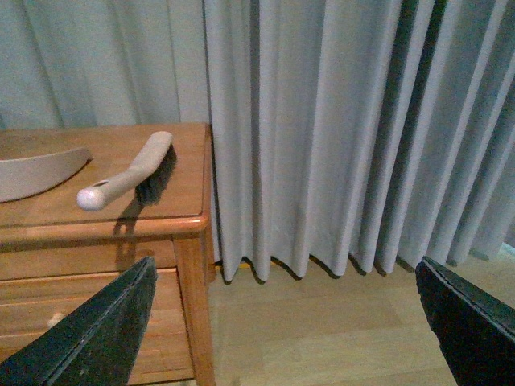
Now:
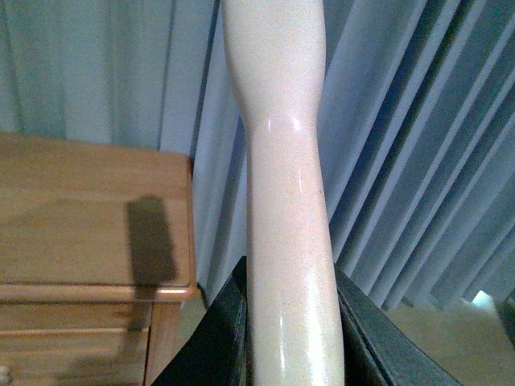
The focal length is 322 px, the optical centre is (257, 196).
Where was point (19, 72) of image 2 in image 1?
[49, 71]
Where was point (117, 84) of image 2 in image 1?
[132, 64]
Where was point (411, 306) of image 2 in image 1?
[482, 261]
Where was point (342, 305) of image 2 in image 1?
on the gripper
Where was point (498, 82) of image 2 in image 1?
out of view
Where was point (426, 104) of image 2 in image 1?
[450, 18]
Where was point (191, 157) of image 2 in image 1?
[210, 123]
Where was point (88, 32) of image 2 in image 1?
[96, 19]
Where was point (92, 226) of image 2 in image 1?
hidden
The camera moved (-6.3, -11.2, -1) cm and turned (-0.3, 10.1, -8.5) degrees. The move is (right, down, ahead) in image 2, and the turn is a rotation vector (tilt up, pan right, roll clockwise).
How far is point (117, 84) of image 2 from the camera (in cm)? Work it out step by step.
In image 1: (132, 64)
Lens distortion: small
With the camera's turn undone = (132, 64) rotated by (0.3, -10.1, 8.5) degrees = (85, 28)
Disparity in y = 28 − 84 = -56 px
Pixels from centre = 28 − 196 = -168 px
Depth = (focal length × move down − pixels from centre × move ahead) / disparity = (322 × (-11.2) − (-168) × (-1)) / (-56) = (-3606.4 − 168) / (-56) = -3774.4 / (-56) = 67.4 cm
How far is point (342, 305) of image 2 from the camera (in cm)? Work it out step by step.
In image 1: it moves with the camera, so can't triangulate
Estimated depth ≈ 7.6 cm
